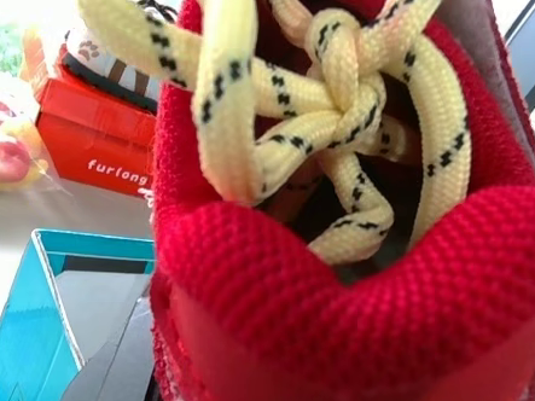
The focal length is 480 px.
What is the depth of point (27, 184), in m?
0.32
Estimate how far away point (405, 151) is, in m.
0.07
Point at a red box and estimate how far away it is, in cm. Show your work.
Pixel: (99, 137)
Edge pixels: (63, 176), (113, 97)
Apparent span = √((113 − 63)² + (176 − 97)²) = 93 px
Actual span ≈ 7.4 cm
Depth = focal length × actual span ÷ apparent span = 480 × 7.4 ÷ 93 = 38.2 cm
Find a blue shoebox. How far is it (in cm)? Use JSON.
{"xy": [77, 284], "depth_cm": 23.9}
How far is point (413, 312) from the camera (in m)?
0.05
